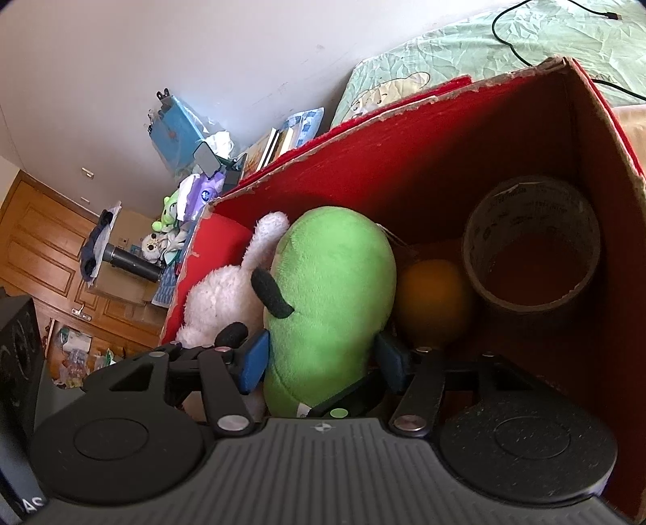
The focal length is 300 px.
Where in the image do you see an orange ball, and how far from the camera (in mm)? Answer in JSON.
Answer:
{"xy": [434, 303], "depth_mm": 159}

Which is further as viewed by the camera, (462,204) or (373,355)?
(462,204)

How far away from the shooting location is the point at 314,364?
4.54 inches

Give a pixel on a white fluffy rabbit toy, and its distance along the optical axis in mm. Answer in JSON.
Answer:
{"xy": [222, 299], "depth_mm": 196}

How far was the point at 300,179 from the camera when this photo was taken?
197 mm

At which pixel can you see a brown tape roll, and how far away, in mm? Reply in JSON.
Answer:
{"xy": [533, 242], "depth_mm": 169}

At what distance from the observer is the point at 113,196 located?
1416mm

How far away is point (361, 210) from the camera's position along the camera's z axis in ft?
0.706

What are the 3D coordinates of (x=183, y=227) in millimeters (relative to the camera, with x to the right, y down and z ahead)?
(-370, -88, 723)

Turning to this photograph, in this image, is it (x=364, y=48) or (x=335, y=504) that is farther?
(x=364, y=48)

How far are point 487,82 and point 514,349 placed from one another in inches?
5.77

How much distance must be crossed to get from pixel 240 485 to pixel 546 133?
6.84 inches

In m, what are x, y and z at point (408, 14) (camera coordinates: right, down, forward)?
(0.144, -0.422, 0.372)

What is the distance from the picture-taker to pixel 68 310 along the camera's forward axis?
1.680 meters

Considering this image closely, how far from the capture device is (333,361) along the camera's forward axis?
11.6 cm

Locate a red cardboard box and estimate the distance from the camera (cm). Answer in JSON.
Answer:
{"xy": [444, 162], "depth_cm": 15.3}

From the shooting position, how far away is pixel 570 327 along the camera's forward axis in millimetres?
129

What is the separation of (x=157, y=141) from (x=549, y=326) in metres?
1.015

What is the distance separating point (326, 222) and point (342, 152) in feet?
0.176

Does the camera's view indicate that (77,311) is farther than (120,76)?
Yes

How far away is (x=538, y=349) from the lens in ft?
0.455
